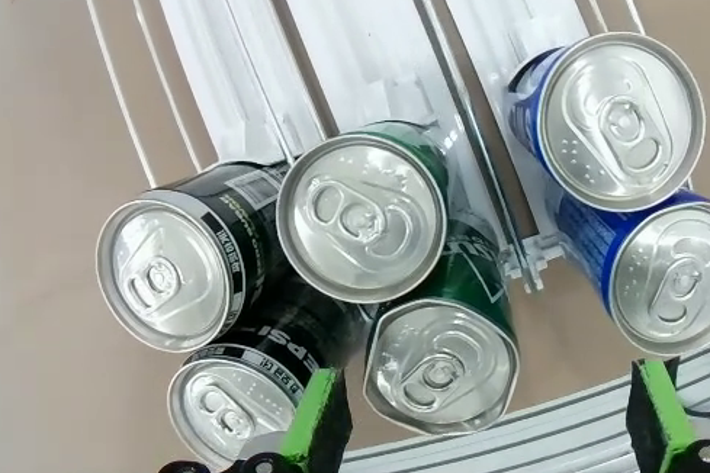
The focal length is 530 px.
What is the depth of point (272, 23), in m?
0.274
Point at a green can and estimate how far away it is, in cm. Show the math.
Pixel: (442, 356)
Edge pixels: (376, 322), (511, 322)
Apparent size = 511 - 376 = 135 px
Physical size ≈ 4.3 cm
Depth = focal length × physical size / apparent size = 530 × 4.3 / 135 = 16.9 cm
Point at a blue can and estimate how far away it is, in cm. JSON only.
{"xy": [667, 267], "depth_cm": 14.7}
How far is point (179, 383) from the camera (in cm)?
17.1
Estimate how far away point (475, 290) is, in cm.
16.8
